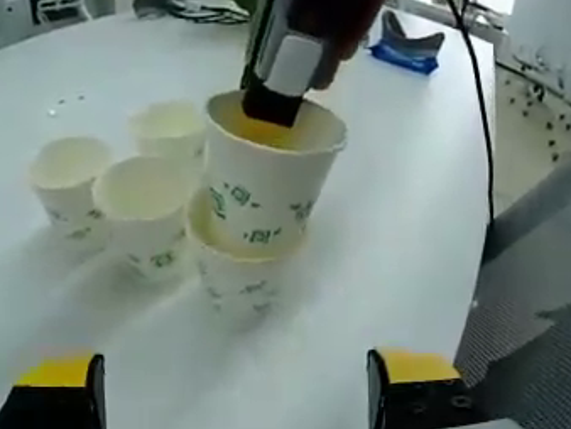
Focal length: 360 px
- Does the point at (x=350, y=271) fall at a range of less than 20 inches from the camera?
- Yes.
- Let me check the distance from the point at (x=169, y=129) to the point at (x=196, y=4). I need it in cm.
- Roughly 108.0 centimeters.
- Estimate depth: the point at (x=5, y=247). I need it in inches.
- Roughly 10.1 inches.
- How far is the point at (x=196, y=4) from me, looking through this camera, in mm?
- Roughly 1113 millimeters.
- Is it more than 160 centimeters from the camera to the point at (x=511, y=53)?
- Yes.
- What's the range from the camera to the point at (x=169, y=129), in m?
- Roughly 0.303 meters.
